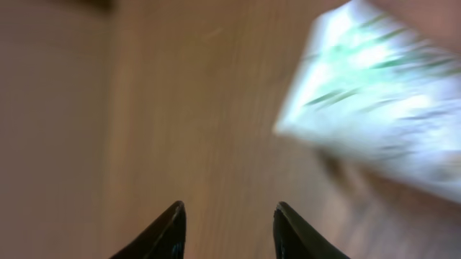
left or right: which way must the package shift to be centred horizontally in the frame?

Left.

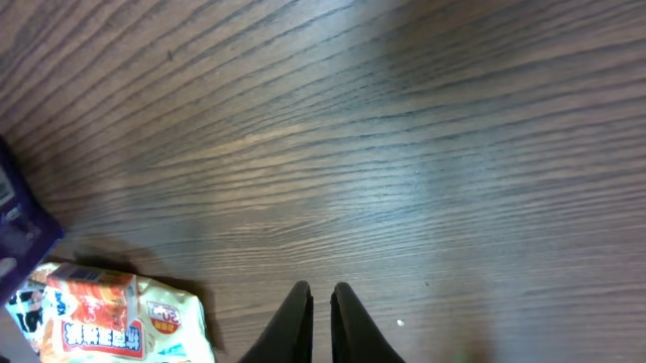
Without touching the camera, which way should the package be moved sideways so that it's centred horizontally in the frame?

Right.

